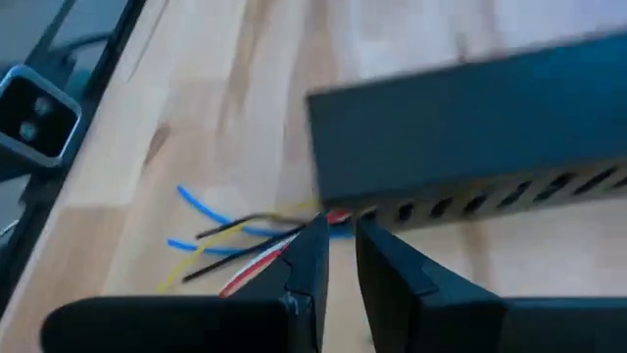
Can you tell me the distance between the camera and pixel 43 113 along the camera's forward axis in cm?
18.4

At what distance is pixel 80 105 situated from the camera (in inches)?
8.28

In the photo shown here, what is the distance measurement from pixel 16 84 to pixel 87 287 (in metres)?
0.118

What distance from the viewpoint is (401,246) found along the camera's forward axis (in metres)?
0.080

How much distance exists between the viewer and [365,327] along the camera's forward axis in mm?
132

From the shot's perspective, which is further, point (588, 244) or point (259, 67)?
point (259, 67)

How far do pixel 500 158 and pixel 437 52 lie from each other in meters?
0.108

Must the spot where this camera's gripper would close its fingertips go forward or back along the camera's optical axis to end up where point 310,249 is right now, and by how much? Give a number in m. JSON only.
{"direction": "back", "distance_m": 0.032}

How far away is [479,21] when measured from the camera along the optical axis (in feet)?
0.666

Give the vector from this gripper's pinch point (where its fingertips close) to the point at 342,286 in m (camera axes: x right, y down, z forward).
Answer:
(0.002, 0.030, 0.032)

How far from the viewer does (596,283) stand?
4.92 inches

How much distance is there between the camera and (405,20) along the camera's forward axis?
0.216 m

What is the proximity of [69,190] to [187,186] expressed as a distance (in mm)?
81

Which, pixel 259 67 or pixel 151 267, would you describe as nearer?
pixel 151 267

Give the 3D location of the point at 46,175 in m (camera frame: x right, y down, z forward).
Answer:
(-0.164, -0.002, 0.193)

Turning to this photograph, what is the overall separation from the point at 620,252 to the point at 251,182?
169 mm

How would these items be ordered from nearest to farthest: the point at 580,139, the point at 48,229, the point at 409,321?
the point at 409,321, the point at 580,139, the point at 48,229

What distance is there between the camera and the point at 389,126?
129 millimetres

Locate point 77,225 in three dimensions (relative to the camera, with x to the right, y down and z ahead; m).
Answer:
(-0.136, 0.027, 0.182)

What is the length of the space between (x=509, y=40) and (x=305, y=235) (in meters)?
0.189

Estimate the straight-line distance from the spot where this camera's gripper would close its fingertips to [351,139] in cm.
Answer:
3.9

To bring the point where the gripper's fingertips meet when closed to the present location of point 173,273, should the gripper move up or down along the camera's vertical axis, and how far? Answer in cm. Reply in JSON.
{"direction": "down", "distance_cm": 2.9}

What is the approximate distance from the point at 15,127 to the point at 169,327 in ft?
0.670

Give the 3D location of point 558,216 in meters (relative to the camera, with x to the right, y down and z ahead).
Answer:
(0.109, 0.017, 0.139)

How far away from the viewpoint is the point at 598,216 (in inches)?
5.37

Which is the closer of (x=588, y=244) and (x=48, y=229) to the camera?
(x=588, y=244)

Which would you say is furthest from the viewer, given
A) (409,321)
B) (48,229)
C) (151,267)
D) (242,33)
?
(242,33)
